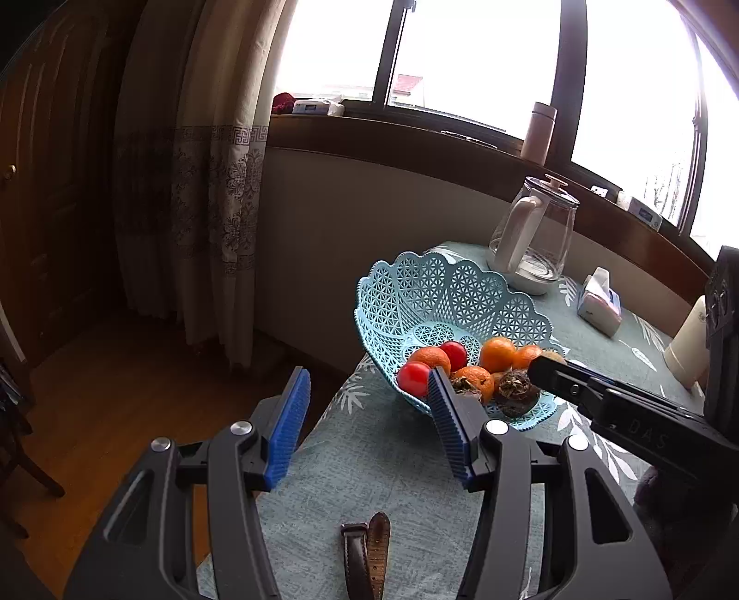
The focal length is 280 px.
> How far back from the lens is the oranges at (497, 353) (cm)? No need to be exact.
25 centimetres
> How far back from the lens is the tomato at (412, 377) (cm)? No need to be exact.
20 centimetres
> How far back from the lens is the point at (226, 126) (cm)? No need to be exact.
62 centimetres
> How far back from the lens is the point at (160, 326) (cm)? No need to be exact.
115 centimetres
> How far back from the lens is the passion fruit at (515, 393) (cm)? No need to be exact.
20 centimetres
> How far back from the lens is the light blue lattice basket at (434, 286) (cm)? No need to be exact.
33 centimetres
